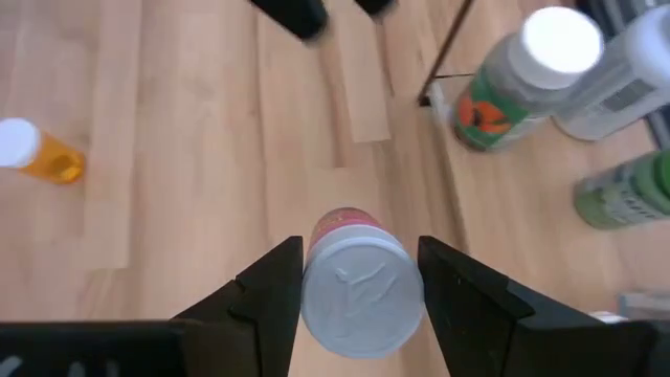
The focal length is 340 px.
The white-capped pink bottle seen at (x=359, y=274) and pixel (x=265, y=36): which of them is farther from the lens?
pixel (x=265, y=36)
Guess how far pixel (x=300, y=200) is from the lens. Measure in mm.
344 millimetres
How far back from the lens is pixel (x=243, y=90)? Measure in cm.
37.9 centimetres
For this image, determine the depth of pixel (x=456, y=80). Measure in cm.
33.2 centimetres
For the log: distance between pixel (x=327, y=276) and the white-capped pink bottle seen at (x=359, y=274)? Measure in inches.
0.4 inches
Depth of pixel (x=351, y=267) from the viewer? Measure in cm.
9.7 centimetres
